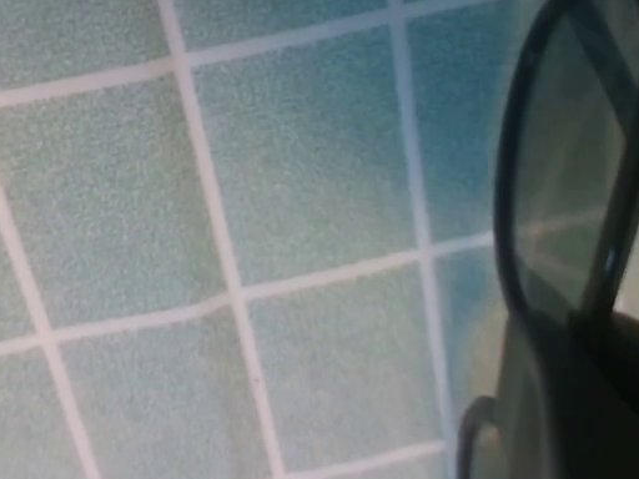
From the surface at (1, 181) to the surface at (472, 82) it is 10 centimetres.
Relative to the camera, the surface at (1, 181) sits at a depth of 15 centimetres.
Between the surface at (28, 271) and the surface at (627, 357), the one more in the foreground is the surface at (627, 357).
